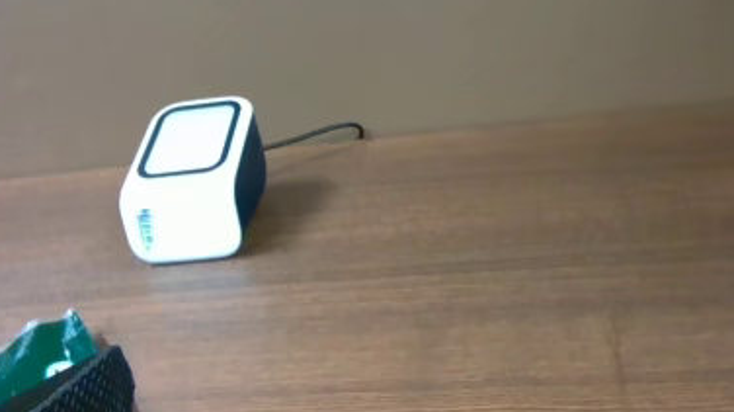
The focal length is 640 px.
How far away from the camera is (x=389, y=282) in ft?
1.40

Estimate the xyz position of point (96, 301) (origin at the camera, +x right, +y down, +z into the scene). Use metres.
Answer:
(-0.189, 0.066, 0.479)

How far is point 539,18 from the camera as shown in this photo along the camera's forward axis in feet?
1.81

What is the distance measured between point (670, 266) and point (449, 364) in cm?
15.4

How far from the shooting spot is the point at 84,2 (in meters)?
0.61

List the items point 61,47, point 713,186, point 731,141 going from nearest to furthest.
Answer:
point 713,186
point 731,141
point 61,47

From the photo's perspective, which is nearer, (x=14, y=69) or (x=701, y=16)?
(x=701, y=16)

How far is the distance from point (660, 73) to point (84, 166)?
0.60 m

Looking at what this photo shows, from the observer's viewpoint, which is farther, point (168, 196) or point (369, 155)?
point (369, 155)

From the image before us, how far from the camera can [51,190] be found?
67.0 cm

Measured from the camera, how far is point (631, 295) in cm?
36.7

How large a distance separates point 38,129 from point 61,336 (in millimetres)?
351

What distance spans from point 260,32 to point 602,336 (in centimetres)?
41.7

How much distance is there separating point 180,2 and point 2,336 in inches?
12.40

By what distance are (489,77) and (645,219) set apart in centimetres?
22.3

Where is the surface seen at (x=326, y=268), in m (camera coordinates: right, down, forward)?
(-0.026, 0.043, 0.456)

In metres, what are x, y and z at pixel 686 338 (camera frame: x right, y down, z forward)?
(0.172, 0.072, 0.330)

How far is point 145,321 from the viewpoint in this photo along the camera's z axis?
0.45 metres

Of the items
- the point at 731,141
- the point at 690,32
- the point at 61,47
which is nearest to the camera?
the point at 731,141

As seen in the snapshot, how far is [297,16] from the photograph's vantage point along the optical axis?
586 millimetres

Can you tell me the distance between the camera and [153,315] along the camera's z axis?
0.45m

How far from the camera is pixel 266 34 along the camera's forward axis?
1.970 feet

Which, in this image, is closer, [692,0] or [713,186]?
[713,186]
